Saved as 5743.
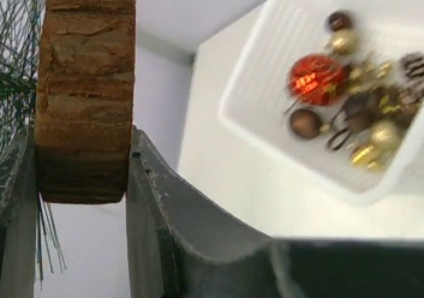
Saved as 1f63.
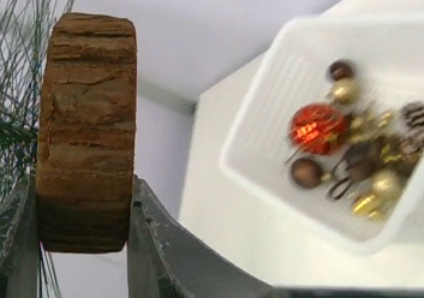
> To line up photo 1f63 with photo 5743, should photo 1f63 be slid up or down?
Up
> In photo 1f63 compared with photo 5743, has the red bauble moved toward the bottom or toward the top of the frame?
Toward the bottom
